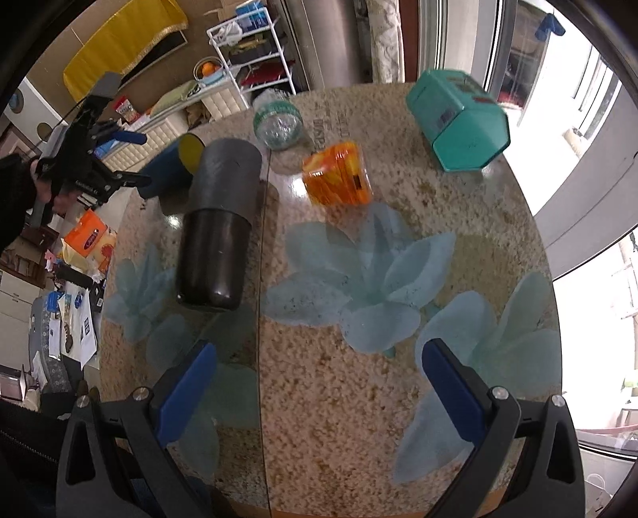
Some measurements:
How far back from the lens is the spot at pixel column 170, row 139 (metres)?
1.427 m

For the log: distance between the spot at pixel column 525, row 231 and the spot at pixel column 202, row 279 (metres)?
0.343 m

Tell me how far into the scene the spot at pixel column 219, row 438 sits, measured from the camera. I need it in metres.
0.203 m

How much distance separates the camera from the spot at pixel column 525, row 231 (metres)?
0.207 m

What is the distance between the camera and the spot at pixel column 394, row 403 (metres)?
0.188 m

